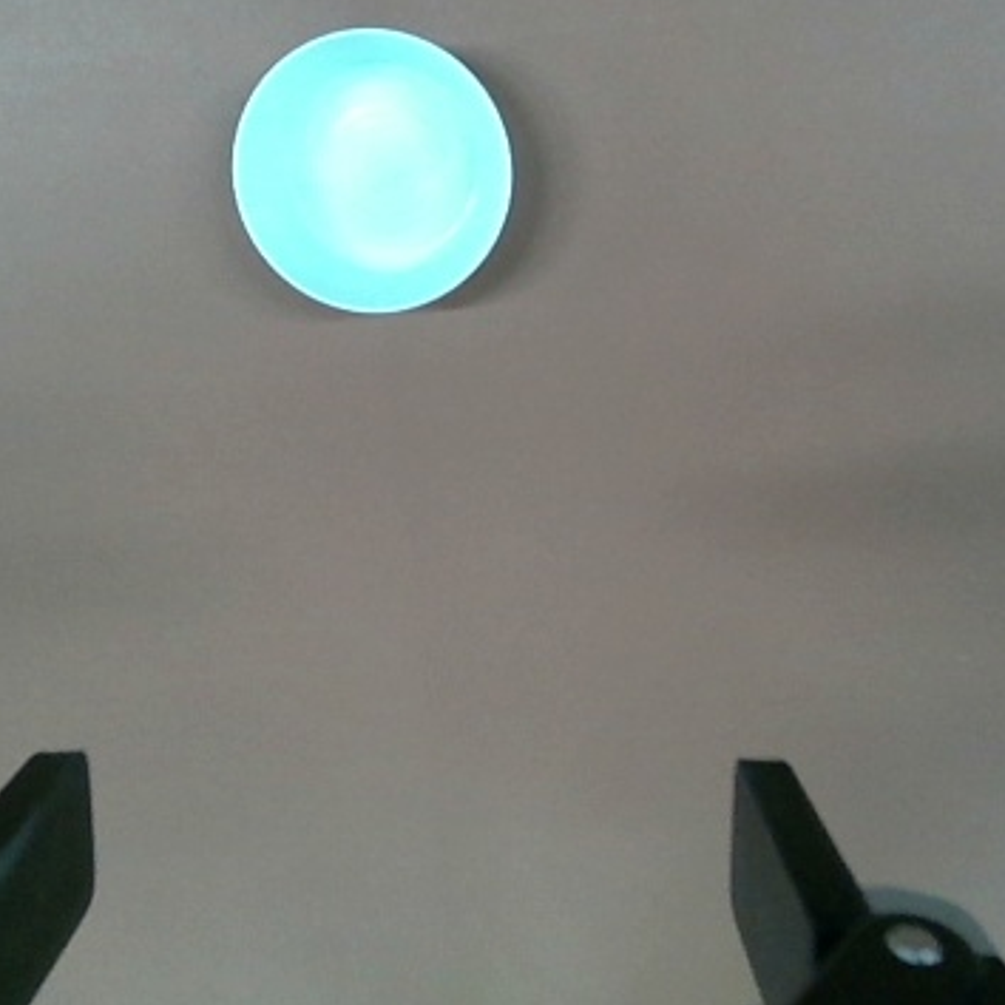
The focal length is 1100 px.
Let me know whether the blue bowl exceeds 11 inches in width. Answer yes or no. no
